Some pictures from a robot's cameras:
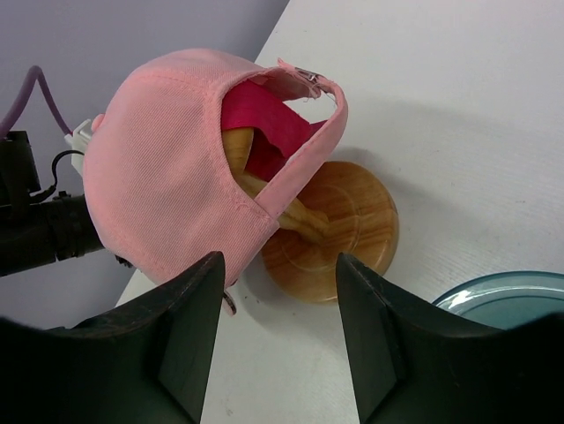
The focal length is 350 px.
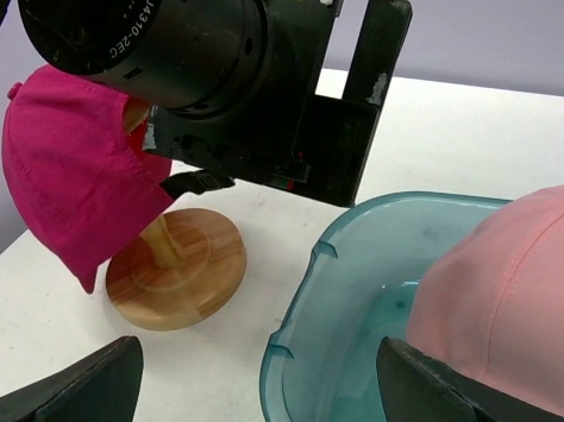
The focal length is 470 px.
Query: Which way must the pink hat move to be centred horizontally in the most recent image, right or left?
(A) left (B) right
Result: (B) right
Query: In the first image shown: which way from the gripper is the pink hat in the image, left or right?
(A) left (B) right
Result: (A) left
